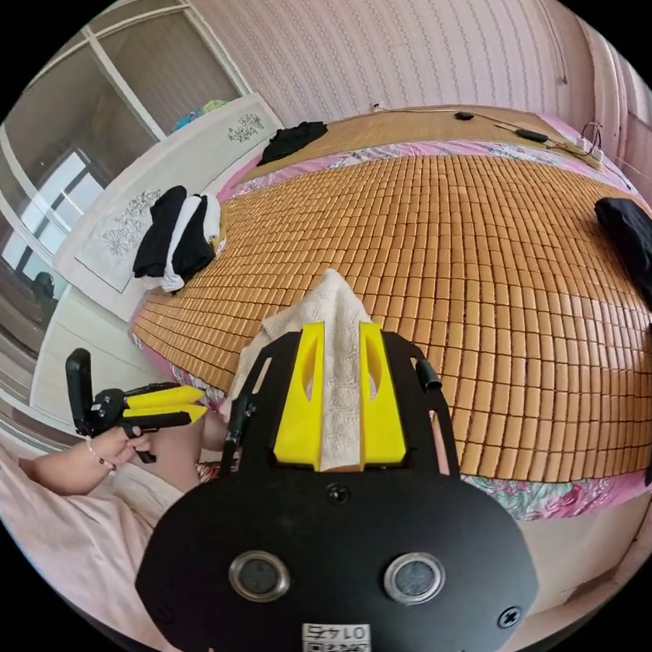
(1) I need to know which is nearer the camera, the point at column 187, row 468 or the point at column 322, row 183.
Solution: the point at column 187, row 468
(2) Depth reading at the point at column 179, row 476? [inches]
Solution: 13.5 in
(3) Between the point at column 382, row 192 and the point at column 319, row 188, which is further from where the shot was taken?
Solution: the point at column 319, row 188
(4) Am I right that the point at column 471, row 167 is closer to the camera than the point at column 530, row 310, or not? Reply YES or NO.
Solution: NO
